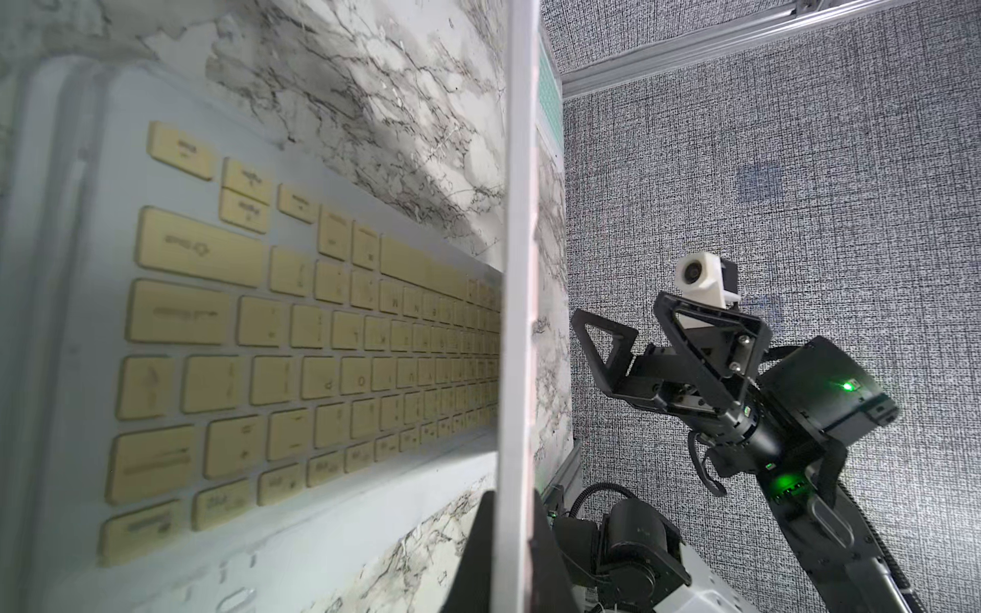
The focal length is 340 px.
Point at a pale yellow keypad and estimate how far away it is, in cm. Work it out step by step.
Position in the image: (297, 339)
Edges: (309, 347), (312, 306)
Span in pixels = √((312 − 309)² + (347 − 306)²) = 41 px
True span ≈ 1.4 cm
Distance from the camera = focal length × true span ÷ span in pixels = 340 × 1.4 ÷ 41 = 11.6 cm
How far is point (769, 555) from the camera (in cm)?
57.5
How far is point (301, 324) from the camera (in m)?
0.118
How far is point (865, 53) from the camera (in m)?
0.584
